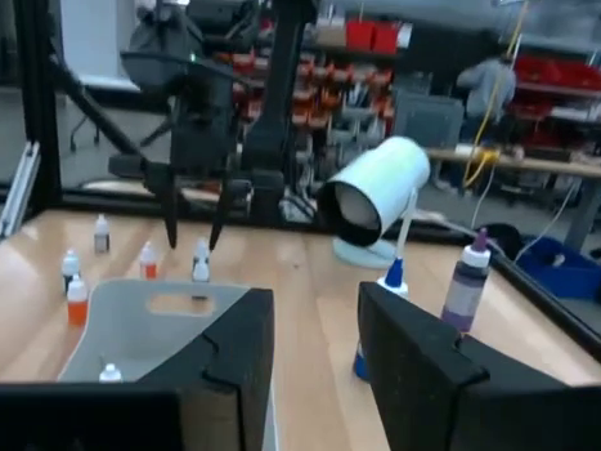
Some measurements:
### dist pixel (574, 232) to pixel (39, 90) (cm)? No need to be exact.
305 centimeters

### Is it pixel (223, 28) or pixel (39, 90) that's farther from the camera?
pixel (39, 90)

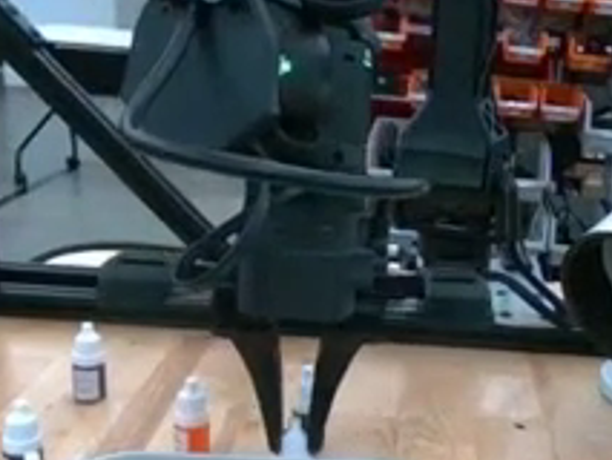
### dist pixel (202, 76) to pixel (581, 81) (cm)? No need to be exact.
191 centimeters

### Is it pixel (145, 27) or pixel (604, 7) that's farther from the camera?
pixel (604, 7)

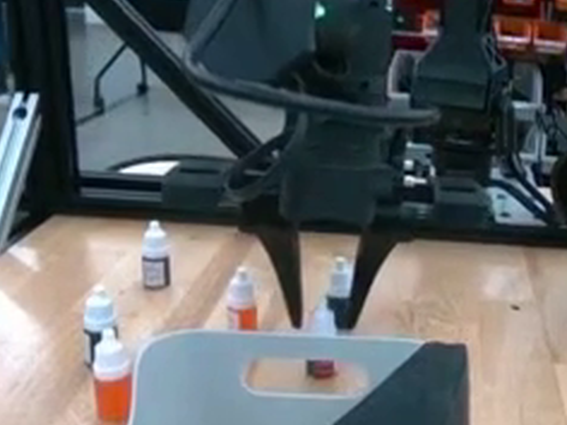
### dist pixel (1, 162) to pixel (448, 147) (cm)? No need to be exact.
36 centimeters

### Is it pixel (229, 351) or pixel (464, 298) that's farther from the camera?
pixel (464, 298)

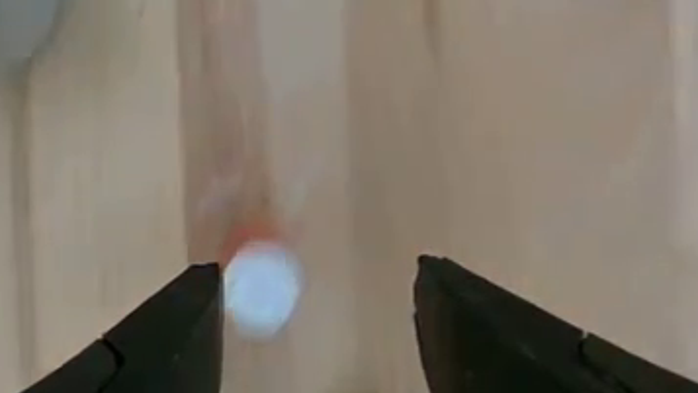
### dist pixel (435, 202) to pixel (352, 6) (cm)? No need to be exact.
6 centimeters

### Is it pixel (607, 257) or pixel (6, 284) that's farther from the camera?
pixel (607, 257)

